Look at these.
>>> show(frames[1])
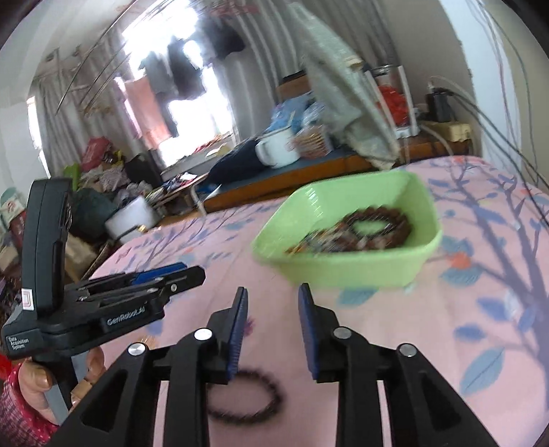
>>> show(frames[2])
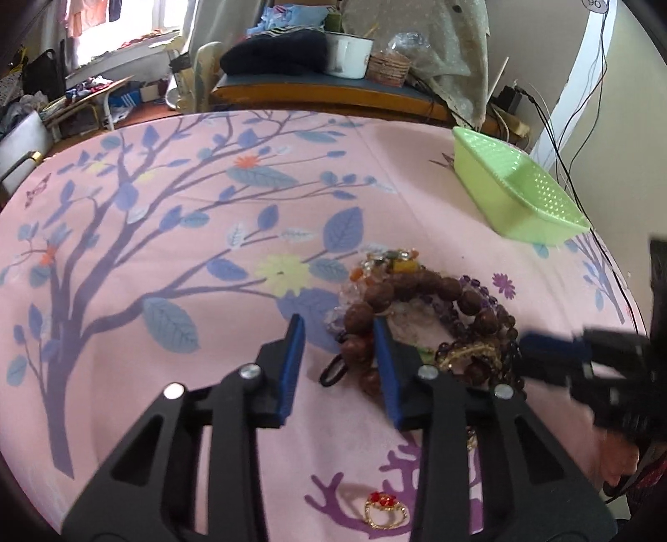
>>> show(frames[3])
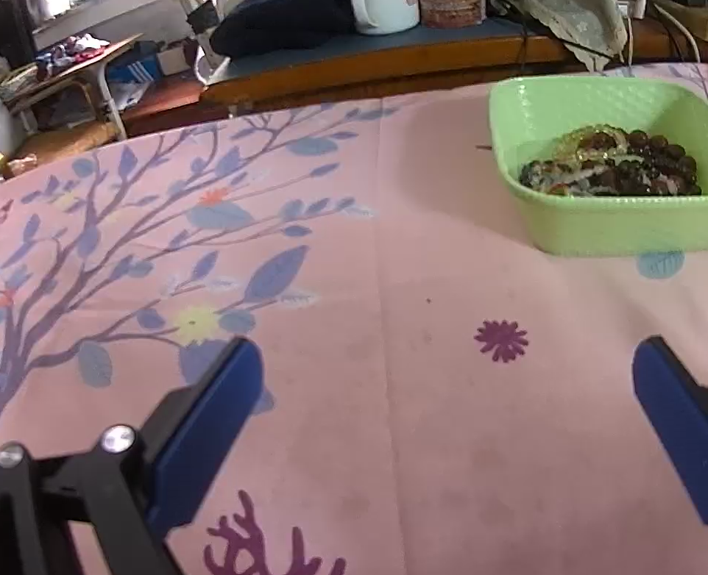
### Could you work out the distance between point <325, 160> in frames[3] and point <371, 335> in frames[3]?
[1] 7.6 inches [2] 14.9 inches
1

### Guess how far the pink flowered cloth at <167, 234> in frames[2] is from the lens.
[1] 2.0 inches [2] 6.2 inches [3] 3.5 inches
2

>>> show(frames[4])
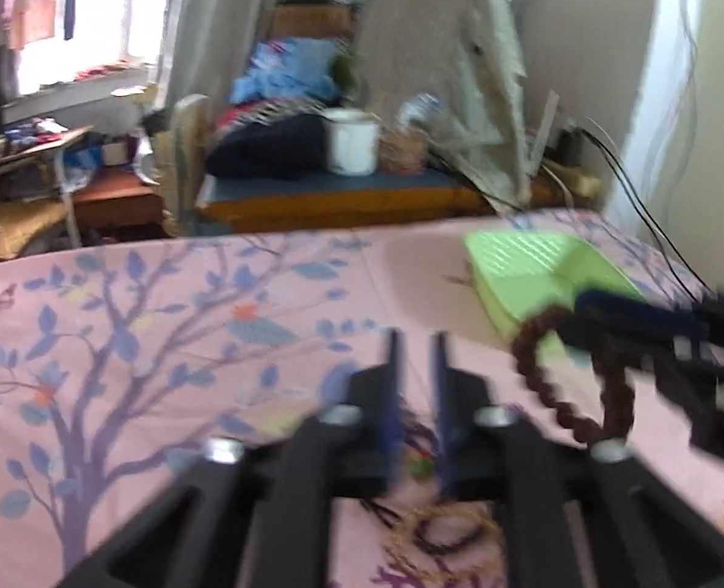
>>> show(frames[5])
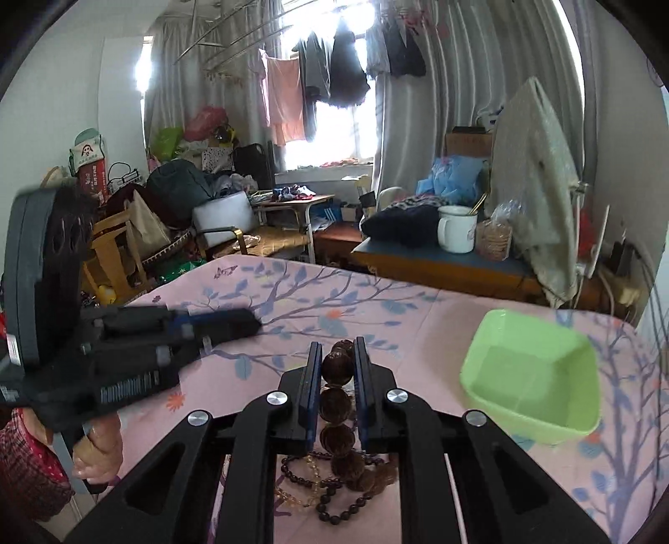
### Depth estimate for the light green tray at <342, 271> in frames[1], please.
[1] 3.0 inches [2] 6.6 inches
2

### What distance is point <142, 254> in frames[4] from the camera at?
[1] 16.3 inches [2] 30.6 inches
1

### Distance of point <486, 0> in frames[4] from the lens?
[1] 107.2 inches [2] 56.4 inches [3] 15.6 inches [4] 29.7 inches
3

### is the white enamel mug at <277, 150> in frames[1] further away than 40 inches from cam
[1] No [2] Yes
1

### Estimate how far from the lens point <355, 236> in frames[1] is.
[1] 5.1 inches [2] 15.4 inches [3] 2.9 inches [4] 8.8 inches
4

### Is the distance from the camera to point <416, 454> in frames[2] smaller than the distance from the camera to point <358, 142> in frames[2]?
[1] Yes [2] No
1

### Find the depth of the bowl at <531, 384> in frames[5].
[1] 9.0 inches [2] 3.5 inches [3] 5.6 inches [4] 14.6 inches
1

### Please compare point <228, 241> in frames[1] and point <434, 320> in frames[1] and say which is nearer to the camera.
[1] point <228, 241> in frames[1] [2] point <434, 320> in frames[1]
2

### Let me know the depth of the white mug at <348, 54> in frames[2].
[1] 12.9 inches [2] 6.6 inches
1

